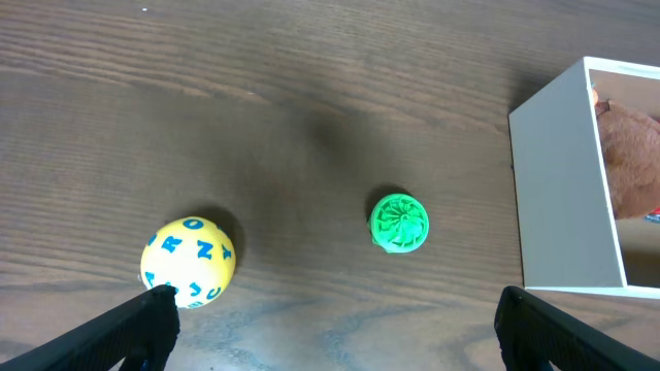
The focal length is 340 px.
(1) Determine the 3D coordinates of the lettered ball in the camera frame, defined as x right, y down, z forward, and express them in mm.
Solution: [-98, 48, 228]
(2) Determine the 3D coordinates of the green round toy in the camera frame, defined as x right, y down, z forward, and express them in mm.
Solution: [58, 27, 292]
